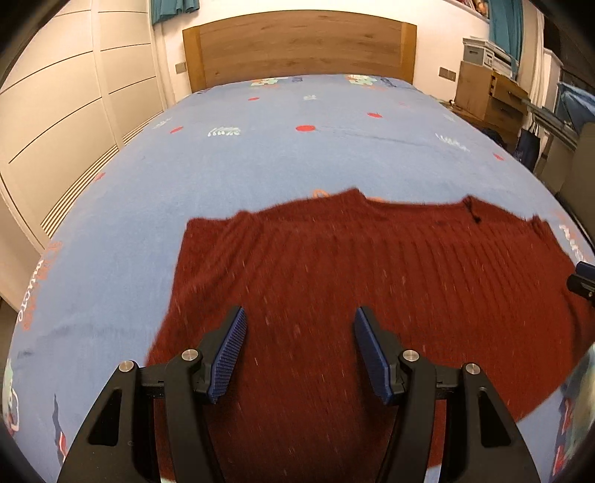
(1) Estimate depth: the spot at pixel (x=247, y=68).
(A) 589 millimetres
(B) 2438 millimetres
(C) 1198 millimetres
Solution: (C) 1198 millimetres
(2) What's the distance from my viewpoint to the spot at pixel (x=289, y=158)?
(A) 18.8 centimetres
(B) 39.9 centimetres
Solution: (B) 39.9 centimetres
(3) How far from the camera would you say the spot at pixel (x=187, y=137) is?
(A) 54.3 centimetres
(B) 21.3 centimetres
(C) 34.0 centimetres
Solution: (A) 54.3 centimetres
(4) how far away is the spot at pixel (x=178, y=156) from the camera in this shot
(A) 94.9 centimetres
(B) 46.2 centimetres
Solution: (B) 46.2 centimetres
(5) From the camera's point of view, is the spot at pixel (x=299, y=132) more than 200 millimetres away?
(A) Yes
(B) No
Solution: (A) Yes
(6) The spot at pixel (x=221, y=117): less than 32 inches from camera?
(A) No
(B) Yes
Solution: (B) Yes
